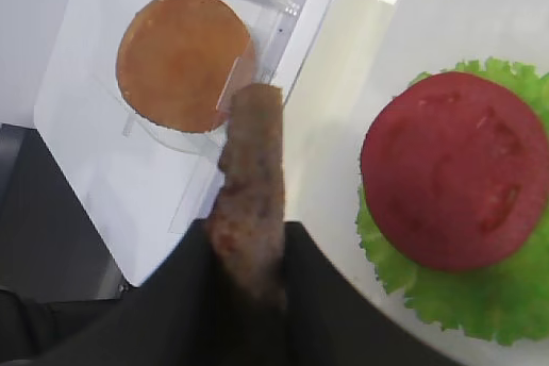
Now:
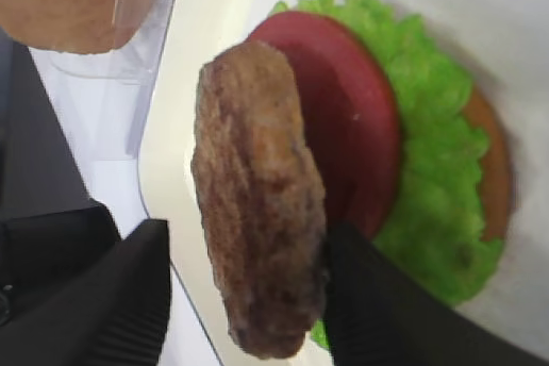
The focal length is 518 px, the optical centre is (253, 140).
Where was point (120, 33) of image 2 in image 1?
[218, 117]
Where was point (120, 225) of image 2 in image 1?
hidden
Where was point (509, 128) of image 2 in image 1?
out of view
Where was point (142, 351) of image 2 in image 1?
on the gripper
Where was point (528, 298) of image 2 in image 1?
out of view
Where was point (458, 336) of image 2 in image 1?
on the gripper
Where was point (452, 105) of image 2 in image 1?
out of view
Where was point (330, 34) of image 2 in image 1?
[485, 85]
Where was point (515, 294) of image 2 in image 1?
out of view
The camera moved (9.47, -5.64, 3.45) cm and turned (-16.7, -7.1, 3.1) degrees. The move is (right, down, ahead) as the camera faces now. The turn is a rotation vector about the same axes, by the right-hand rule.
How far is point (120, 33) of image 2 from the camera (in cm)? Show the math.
Same point in image 1: (218, 117)
Lens distortion: small
With the camera's turn undone = (218, 117) rotated by (16.7, 7.1, -3.1) degrees = (277, -41)
Disparity in x = 277 − 120 = 157 px
Pixels from centre = 277 − 253 = 24 px
Depth = (focal length × move right − pixels from centre × move ahead) ÷ disparity = (518 × 9.47 − 24 × 3.45) ÷ 157 = (4905.46 − 82.8) ÷ 157 = 4822.66 ÷ 157 = 30.7 cm
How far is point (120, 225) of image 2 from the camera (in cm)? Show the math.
Same point in image 1: hidden, so can't triangulate
Depth ≈ 40.2 cm
